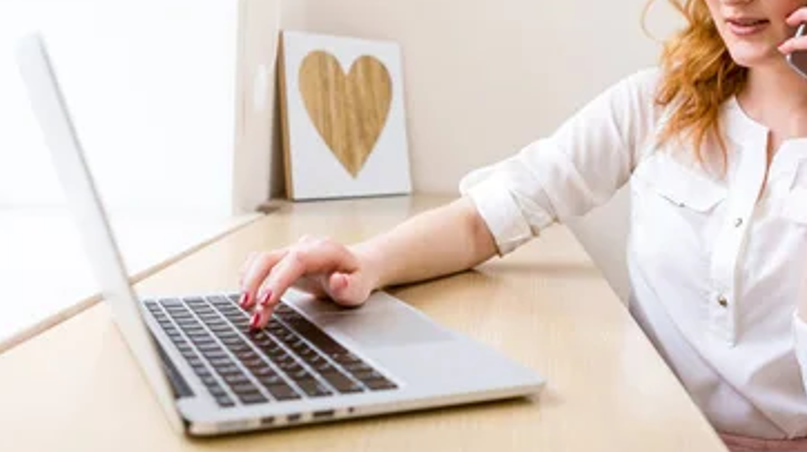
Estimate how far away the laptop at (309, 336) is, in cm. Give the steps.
Edges: (17, 45), (532, 397)
Real size ≈ 41.0 cm
Apparent size = √((532 - 17)² + (397 - 45)²) = 624 px
Focal length ≈ 1130 px
Depth = focal length × real size / apparent size = 1130 × 41.0 / 624 = 74.2 cm
